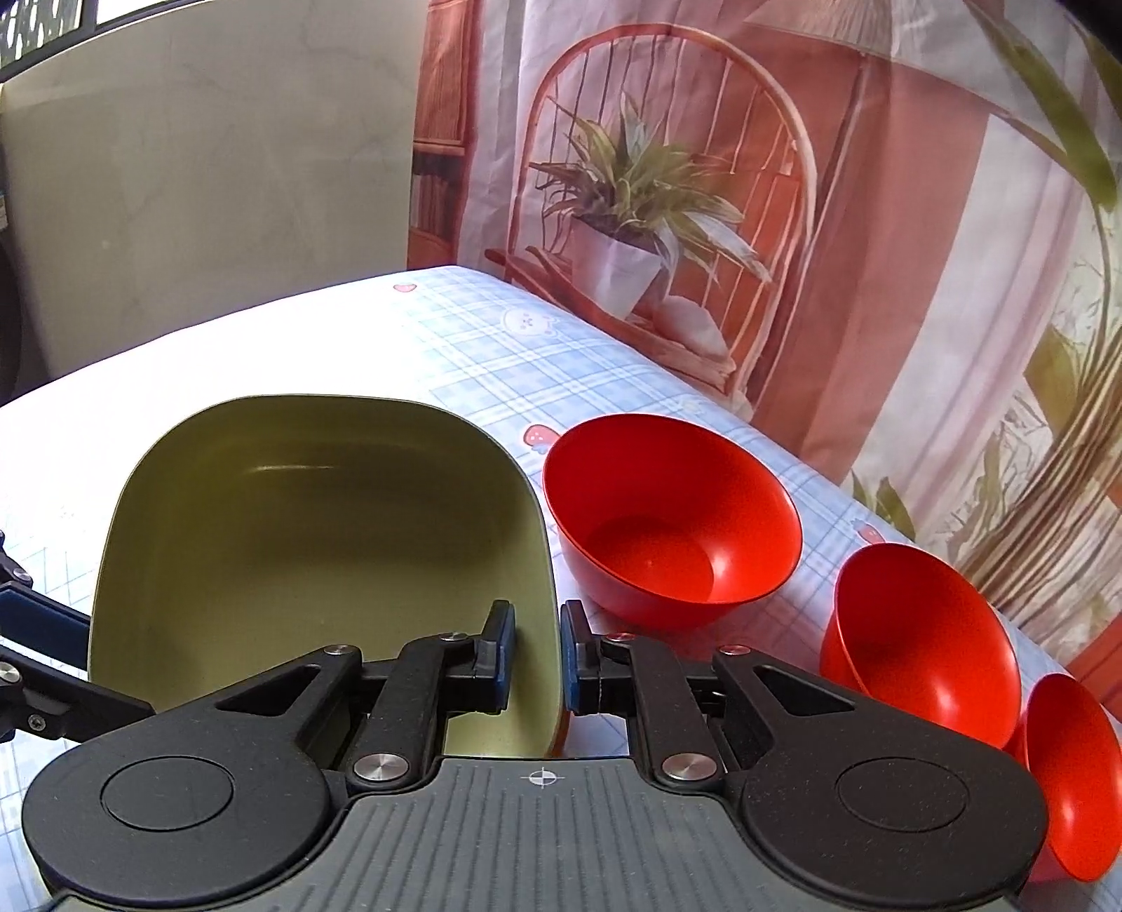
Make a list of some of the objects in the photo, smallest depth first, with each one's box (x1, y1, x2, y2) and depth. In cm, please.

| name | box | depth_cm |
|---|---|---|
| red bowl | [820, 543, 1021, 749] | 22.2 |
| red bowl | [543, 414, 802, 630] | 28.0 |

